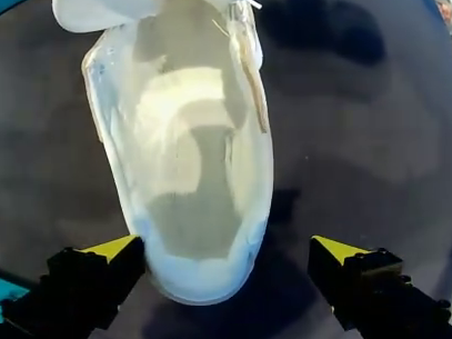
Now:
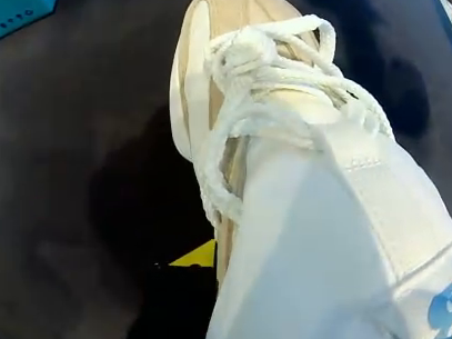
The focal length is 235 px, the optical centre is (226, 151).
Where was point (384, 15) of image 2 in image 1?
out of view
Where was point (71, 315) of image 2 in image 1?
[34, 206]
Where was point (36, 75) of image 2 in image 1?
[45, 22]
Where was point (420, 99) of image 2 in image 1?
[371, 36]
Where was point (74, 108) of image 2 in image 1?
[68, 39]
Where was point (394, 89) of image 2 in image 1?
[337, 23]
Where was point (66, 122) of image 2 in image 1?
[60, 49]
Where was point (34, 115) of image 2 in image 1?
[40, 47]
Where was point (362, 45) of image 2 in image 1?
out of view
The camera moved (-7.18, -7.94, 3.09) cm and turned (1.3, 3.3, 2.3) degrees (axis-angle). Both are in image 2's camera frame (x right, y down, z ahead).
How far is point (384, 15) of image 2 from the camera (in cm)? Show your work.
In image 1: out of view, so can't triangulate
Estimated depth ≈ 20.8 cm
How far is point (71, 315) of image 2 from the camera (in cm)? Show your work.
In image 1: (34, 206)
Lens distortion: too large to triangulate
Estimated depth ≈ 14.1 cm
